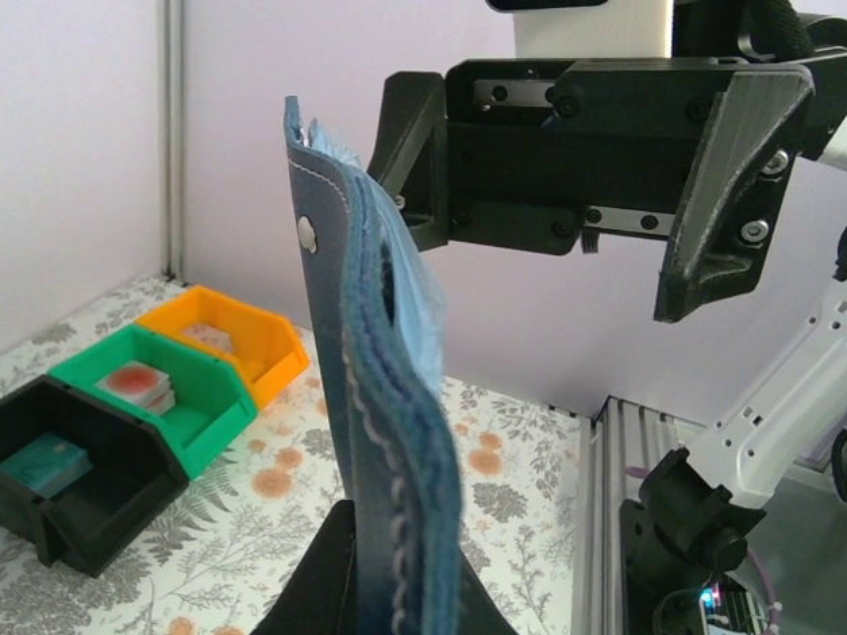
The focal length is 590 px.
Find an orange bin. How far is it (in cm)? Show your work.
Pixel: (203, 316)
Edge pixels: (177, 298), (294, 378)
Size in pixels = sqrt((294 - 177)^2 + (378 - 298)^2) = 142 px
True size: about 18.5 cm
Distance = focal length * true size / size in pixels = 590 * 18.5 / 142 = 76.9 cm
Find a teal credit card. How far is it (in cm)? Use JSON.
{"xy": [49, 465], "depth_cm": 56.0}
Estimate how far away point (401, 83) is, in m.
0.203
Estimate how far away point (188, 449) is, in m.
0.571
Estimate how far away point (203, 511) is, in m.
0.567
